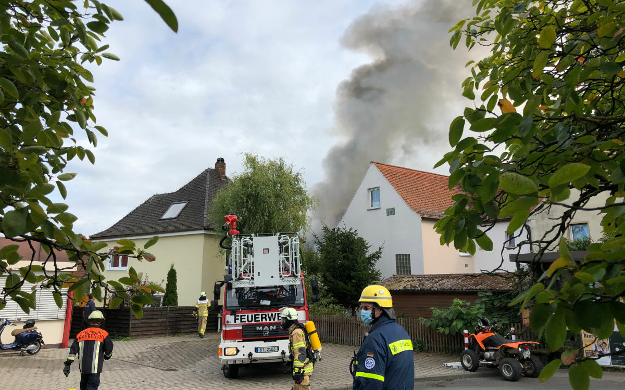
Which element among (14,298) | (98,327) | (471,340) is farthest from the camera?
(471,340)

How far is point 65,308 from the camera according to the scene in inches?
635

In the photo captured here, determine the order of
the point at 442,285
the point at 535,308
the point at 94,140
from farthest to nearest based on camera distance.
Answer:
the point at 442,285 → the point at 94,140 → the point at 535,308

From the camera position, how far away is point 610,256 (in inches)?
65.1

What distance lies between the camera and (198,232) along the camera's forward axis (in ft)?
84.0

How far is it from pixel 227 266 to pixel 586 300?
14139 millimetres

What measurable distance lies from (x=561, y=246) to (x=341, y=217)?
30.0 m

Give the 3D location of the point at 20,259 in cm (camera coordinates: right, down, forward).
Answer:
(-158, 35, 243)

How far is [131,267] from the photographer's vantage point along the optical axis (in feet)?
9.25

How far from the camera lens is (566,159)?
209cm

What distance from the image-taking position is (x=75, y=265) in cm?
272

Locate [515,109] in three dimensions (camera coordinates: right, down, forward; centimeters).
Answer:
(101, -43, 223)

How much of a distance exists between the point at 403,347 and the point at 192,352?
13.9m

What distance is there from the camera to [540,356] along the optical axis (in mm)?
12195

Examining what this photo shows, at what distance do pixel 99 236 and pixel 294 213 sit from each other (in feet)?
50.4

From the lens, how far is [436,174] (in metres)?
32.7

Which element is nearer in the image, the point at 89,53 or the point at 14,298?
the point at 14,298

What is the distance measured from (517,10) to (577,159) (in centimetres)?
103

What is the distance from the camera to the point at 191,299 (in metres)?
24.9

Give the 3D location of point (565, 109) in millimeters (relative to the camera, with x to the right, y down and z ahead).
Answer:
(1304, -439, 2318)

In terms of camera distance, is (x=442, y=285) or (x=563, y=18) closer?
(x=563, y=18)

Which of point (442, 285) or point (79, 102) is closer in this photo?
point (79, 102)

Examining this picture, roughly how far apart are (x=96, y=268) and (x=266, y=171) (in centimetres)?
2005
